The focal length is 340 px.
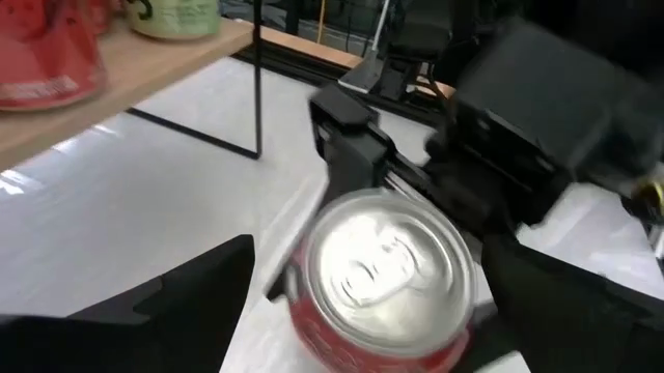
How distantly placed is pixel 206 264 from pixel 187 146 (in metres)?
0.350

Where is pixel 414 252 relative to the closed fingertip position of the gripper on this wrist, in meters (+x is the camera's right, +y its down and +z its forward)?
(0.016, 0.002, 0.000)

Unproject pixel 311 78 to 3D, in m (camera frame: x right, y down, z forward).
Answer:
(-0.038, -0.184, 0.552)

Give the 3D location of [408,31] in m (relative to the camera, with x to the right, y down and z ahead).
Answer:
(0.096, -0.206, 0.434)

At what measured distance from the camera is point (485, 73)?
0.361 ft

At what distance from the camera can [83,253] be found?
0.275 meters

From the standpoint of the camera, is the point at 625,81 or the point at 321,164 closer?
the point at 625,81

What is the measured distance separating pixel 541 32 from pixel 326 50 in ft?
2.011

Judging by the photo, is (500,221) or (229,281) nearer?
(229,281)

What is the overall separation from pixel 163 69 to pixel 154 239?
153 mm

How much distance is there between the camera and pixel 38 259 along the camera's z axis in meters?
0.265

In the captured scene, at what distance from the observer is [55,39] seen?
15.3 cm

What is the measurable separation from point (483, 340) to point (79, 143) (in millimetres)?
432

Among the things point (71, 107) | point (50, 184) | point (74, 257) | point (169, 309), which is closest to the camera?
point (169, 309)

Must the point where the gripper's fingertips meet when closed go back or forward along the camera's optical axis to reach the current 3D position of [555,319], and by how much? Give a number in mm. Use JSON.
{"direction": "back", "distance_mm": 34}

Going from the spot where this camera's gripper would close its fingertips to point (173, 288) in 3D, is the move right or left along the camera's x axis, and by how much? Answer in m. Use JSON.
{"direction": "left", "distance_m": 0.043}

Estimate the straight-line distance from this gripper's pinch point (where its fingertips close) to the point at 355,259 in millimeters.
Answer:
5

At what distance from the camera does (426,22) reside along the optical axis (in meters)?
0.424

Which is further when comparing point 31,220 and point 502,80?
point 31,220

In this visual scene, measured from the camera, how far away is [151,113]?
43.0 centimetres

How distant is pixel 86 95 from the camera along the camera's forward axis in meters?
0.172

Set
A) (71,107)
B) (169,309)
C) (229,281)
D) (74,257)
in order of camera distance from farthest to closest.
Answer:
(74,257), (71,107), (229,281), (169,309)

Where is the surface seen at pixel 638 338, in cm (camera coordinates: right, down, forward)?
(5.2, 2.6, 5.7)

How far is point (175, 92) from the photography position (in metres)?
0.477

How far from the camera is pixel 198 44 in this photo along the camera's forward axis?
25.2 cm

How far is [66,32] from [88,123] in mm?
45
